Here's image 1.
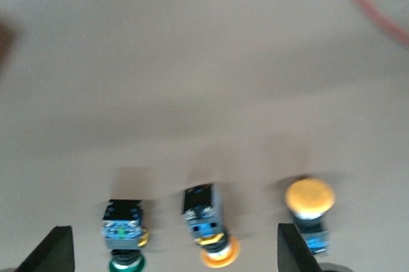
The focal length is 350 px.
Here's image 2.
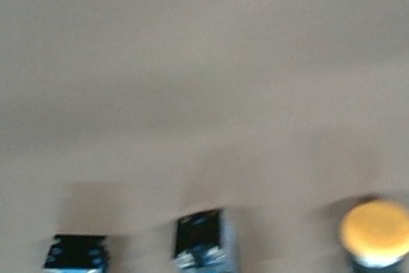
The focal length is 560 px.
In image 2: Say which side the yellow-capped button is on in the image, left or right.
right
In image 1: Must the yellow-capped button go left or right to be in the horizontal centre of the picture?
left
